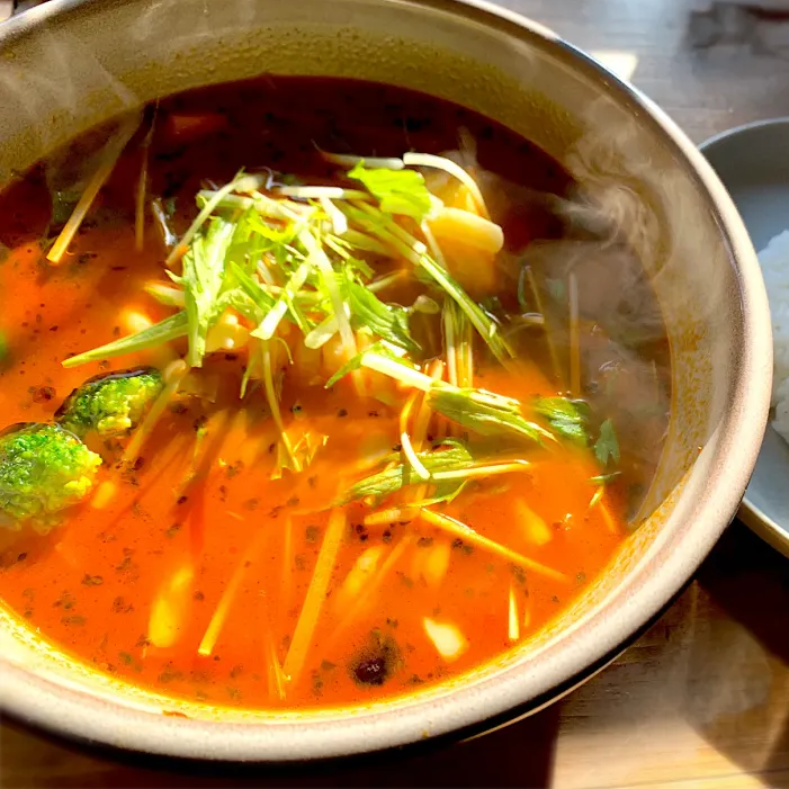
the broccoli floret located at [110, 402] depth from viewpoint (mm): 324
